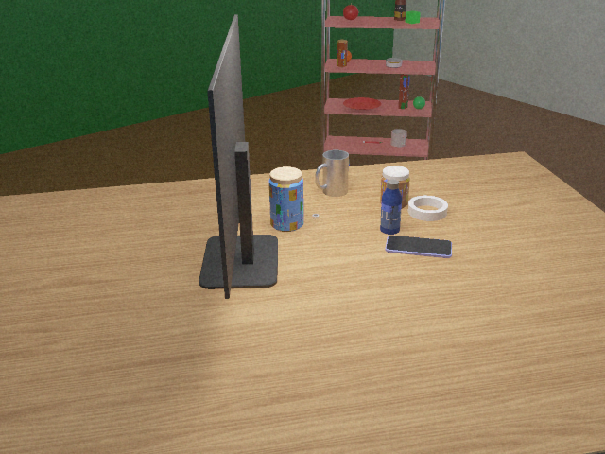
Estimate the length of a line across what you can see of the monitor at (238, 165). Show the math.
True size: about 59.7 cm
Opposite edges: (238, 29), (238, 288)
Size in the image = 288 - 29 = 259 px
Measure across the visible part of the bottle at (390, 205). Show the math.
True size: about 13.6 cm
Opposite edges: (389, 234), (392, 180)
Size in the image = sqrt((392 - 389)^2 + (234 - 180)^2) = 54 px
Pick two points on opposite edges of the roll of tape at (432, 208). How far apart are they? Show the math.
True size: about 9.8 cm
Opposite edges: (408, 208), (447, 208)
Size in the image = 447 - 408 = 39 px
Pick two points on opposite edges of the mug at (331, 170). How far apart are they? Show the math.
True size: about 12.7 cm
Opposite edges: (331, 150), (331, 196)
Size in the image = 196 - 150 = 46 px
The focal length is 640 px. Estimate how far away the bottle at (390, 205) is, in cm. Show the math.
Distance from the camera = focal length * true size / size in the image = 640 * 13.6 / 54 = 161.2 cm
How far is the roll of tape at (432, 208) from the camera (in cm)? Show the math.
Distance from the camera = focal length * true size / size in the image = 640 * 9.8 / 39 = 160.8 cm
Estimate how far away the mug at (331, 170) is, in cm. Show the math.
Distance from the camera = focal length * true size / size in the image = 640 * 12.7 / 46 = 176.7 cm
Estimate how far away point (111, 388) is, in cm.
109.5
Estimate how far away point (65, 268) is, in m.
1.438
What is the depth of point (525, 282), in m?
1.367
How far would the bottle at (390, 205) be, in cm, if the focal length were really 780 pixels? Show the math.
Distance from the camera = focal length * true size / size in the image = 780 * 13.6 / 54 = 196.4 cm
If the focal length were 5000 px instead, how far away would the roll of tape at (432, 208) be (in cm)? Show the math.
Distance from the camera = focal length * true size / size in the image = 5000 * 9.8 / 39 = 1256.4 cm
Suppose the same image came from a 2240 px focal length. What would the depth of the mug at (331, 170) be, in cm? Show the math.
Distance from the camera = focal length * true size / size in the image = 2240 * 12.7 / 46 = 618.4 cm
